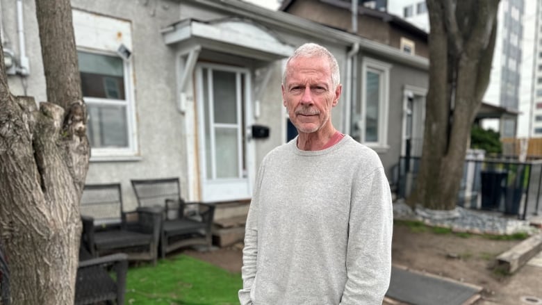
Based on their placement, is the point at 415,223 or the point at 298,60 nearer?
the point at 298,60

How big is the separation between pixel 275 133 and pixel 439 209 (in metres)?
3.36

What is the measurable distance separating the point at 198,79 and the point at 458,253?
4583mm

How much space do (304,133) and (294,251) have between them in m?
0.45

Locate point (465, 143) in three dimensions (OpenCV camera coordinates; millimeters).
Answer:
(3501, -163, 5352)

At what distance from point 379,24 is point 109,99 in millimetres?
8086

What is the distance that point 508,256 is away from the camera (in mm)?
3562

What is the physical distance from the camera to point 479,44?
5051 mm

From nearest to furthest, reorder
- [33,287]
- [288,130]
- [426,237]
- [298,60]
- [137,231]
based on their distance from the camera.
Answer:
[298,60] → [33,287] → [137,231] → [426,237] → [288,130]

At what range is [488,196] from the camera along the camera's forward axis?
20.2 feet

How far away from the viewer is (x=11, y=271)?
1.67 metres

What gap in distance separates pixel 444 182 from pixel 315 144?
5230 millimetres

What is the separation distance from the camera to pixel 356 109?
7.32 metres

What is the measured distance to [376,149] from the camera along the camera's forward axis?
7.73 meters

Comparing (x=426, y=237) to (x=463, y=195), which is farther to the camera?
(x=463, y=195)

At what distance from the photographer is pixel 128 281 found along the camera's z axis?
3250 mm

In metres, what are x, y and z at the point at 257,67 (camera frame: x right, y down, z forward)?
(-0.25, -1.54, 5.38)

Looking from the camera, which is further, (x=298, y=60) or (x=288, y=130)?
(x=288, y=130)

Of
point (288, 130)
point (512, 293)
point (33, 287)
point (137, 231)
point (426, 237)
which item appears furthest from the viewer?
point (288, 130)

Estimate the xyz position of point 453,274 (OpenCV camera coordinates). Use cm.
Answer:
(212, 142, 346)

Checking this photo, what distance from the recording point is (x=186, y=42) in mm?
4281

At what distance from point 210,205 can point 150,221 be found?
32.3 inches

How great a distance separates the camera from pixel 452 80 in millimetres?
5480
